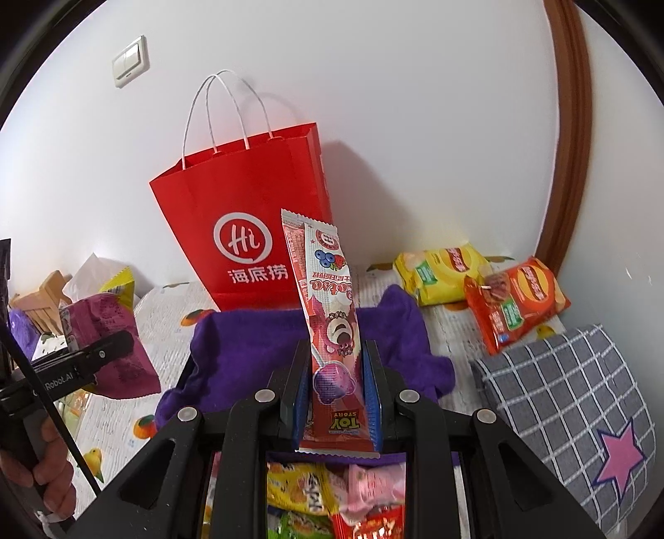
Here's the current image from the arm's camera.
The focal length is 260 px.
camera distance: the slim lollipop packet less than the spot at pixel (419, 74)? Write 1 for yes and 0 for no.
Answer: 1
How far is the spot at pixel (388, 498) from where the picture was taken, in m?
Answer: 0.172 m
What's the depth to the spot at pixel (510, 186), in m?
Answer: 0.384 m
